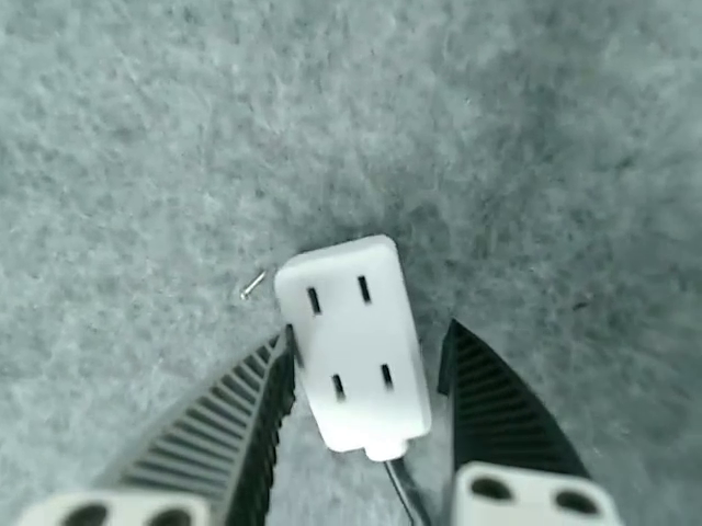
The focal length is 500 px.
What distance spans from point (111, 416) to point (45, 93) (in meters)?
0.082

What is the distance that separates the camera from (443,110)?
0.114 metres

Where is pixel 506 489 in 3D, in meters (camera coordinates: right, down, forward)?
(0.024, 0.034, 0.073)

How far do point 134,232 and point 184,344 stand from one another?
3.0 cm

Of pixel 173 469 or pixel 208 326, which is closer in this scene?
pixel 173 469

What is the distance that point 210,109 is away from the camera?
118 mm

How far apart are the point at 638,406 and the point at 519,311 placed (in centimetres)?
4.0

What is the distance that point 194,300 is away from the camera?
0.406 feet

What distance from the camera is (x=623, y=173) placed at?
11.5 cm

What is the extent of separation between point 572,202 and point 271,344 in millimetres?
76

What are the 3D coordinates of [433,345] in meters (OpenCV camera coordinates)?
(0.023, 0.021, 0.122)

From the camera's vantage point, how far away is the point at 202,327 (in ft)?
0.408

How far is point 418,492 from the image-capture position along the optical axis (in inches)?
5.03

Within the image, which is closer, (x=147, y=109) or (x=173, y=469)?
(x=173, y=469)

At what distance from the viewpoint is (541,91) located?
113 millimetres

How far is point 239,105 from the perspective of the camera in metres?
0.117

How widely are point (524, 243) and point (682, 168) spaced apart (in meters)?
0.039

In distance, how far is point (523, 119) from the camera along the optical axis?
0.373 feet

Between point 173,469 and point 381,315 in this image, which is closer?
point 173,469

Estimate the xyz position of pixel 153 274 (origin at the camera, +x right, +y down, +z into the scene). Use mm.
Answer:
(-46, 4, 124)
